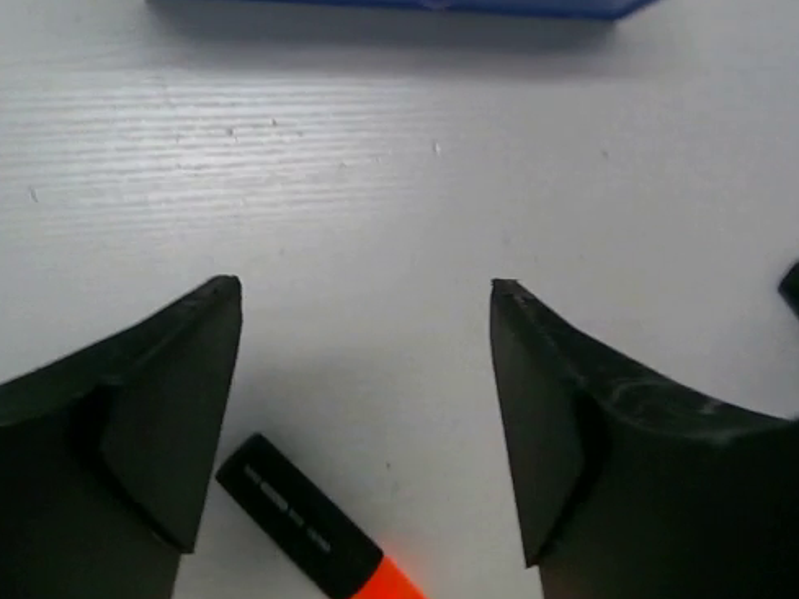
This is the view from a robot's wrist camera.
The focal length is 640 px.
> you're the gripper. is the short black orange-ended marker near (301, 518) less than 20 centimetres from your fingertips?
yep
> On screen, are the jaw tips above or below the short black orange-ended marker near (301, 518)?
above
